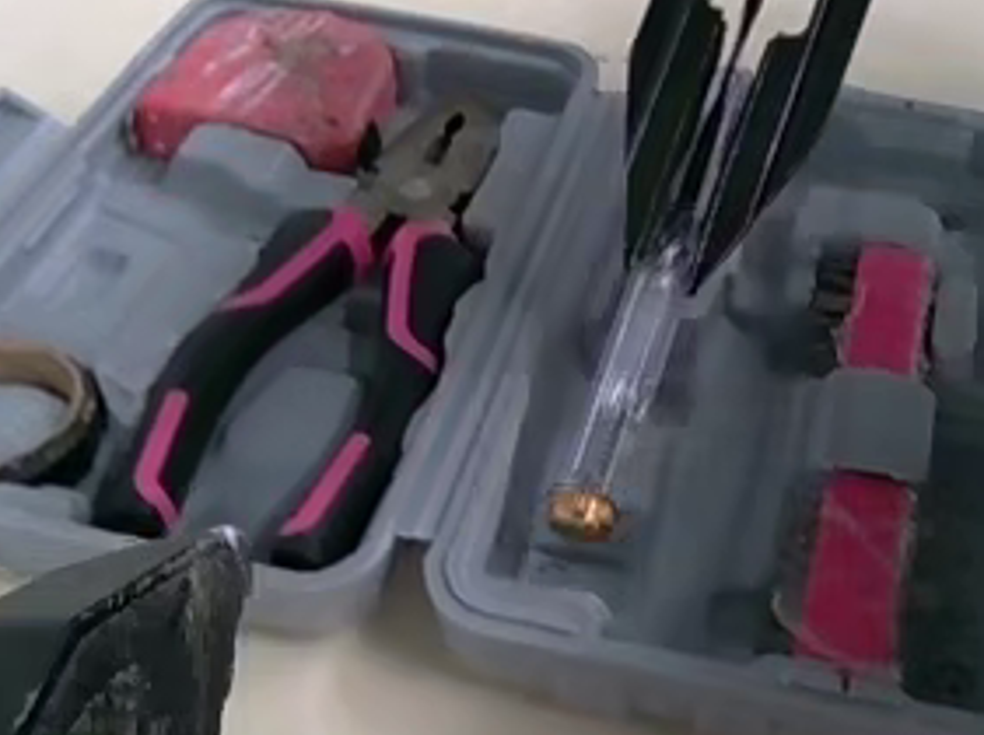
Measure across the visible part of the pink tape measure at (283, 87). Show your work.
Physical span ≈ 6.2 cm
Endpoints: (156, 77), (397, 96)
Apparent span = √((397 - 156)² + (96 - 77)²) = 242 px
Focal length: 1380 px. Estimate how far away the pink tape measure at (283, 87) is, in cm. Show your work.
Distance from the camera = focal length · physical span / apparent span = 1380 · 6.2 / 242 = 35.4 cm
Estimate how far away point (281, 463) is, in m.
0.27
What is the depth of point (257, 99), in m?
0.35
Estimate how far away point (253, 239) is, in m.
0.32
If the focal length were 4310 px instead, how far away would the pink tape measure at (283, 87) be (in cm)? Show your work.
Distance from the camera = focal length · physical span / apparent span = 4310 · 6.2 / 242 = 110.4 cm
